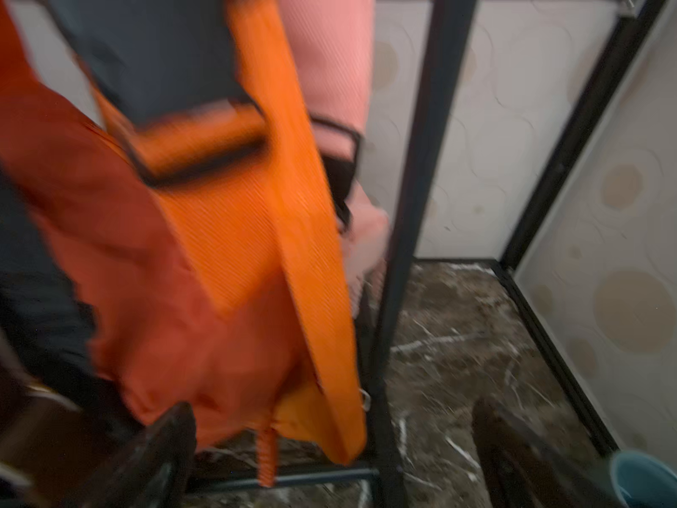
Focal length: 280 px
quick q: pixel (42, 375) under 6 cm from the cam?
No

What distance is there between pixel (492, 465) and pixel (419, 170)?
15 cm

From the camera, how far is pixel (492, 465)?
8 cm

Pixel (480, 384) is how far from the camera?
41 cm

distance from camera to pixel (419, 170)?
18 cm

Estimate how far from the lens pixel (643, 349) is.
37 cm

